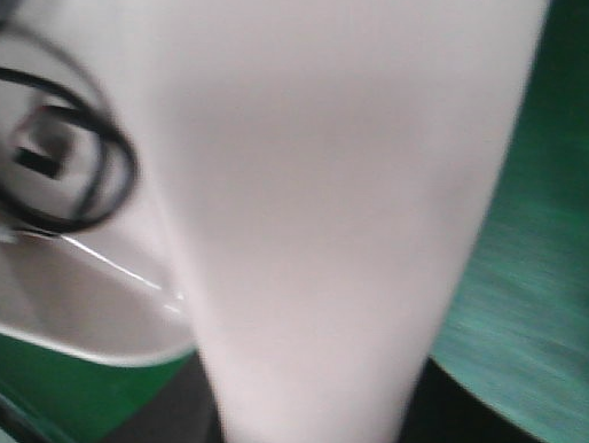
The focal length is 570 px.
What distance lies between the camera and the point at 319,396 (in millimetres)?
91

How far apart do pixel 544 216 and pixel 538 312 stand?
3.2 cm

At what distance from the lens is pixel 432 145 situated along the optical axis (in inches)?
2.74

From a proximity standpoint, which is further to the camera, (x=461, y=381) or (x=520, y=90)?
(x=461, y=381)

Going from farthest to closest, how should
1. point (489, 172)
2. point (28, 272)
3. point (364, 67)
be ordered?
point (28, 272) > point (489, 172) > point (364, 67)

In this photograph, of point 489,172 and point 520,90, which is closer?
point 489,172

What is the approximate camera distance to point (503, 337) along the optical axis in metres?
0.186

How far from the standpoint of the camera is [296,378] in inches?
3.79

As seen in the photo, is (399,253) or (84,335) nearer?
(399,253)

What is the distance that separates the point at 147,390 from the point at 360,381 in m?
0.177

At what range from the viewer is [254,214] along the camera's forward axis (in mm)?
68

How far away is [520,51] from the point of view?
10.6 cm

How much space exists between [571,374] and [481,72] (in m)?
0.142

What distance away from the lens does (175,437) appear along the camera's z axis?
0.233 ft

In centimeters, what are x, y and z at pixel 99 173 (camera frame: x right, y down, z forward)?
(-6.6, -1.6, 19.3)

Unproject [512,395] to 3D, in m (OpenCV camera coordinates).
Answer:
(0.073, 0.058, 0.191)

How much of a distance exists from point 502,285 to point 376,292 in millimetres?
122

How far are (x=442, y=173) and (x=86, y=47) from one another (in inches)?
5.87

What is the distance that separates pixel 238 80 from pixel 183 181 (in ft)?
0.045

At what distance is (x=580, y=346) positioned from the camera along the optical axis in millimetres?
179

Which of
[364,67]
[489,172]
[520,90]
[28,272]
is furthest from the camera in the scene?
[28,272]

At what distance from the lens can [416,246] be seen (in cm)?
7.2

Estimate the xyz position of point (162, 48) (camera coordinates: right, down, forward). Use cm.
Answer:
(-1.6, -2.0, 6.6)
